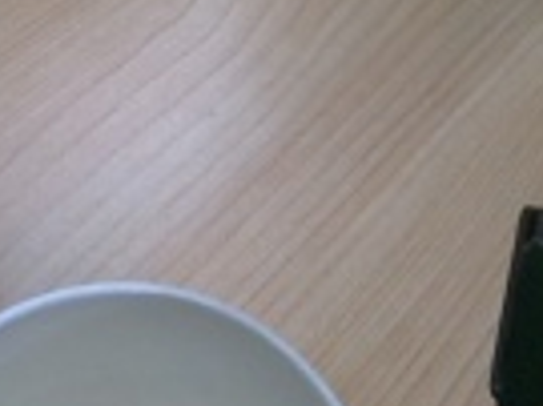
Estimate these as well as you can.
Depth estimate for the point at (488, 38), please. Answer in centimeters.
about 27.5 cm

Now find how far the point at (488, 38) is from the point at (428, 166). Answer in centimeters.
about 4.9 cm

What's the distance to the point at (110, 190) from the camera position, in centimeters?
about 22.1 cm

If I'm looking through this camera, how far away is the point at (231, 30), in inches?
about 9.9 in

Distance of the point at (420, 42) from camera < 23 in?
yes

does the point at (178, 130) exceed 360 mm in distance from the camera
no

